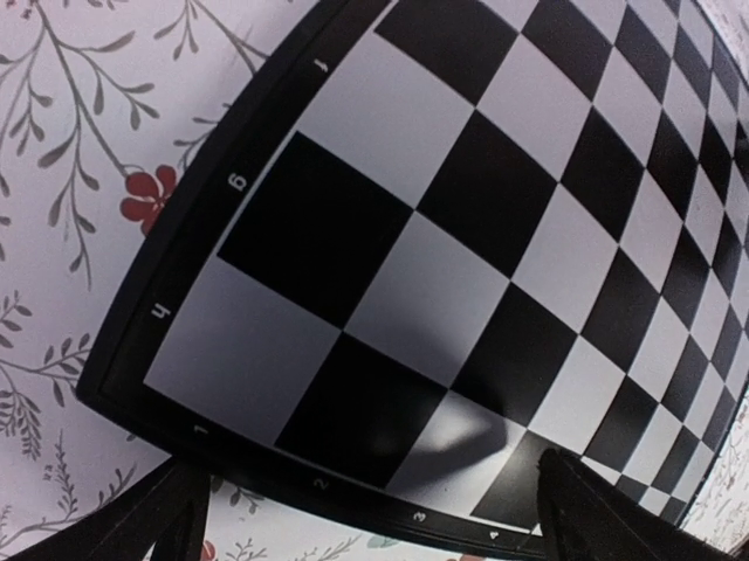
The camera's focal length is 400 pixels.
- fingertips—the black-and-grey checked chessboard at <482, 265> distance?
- About 6.0 cm
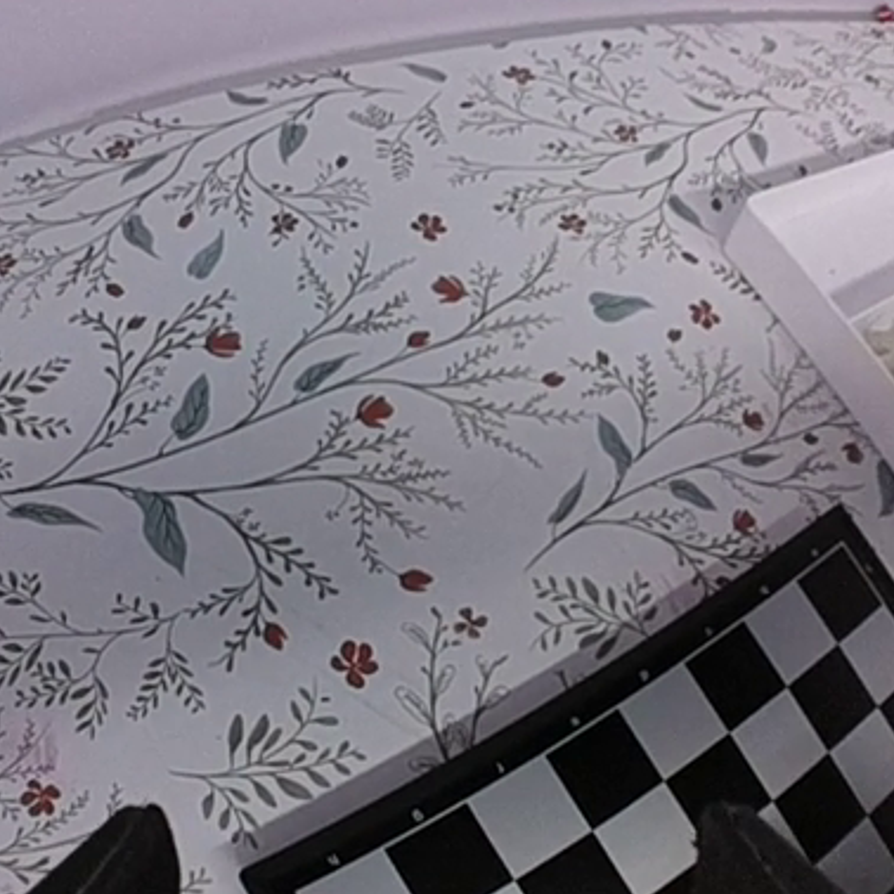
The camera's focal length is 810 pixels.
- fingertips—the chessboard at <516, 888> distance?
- About 17.4 cm
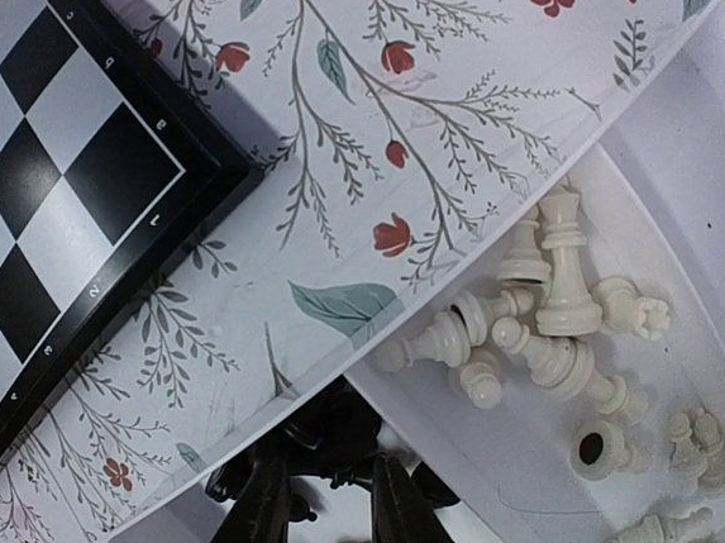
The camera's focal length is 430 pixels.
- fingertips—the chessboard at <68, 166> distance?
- About 11.9 cm
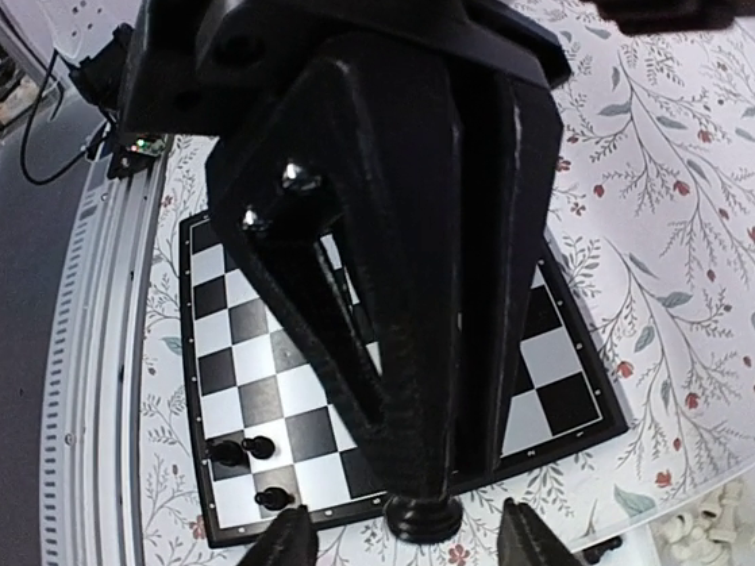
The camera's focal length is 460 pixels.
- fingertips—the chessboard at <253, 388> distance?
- About 23.4 cm
